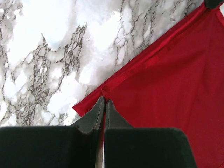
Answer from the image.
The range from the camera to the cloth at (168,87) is 18.8 cm.
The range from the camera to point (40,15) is 17.1 cm.
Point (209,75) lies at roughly 19.4 cm from the camera.
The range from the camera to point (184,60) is 18.5 cm.
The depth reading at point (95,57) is 18.4 cm.
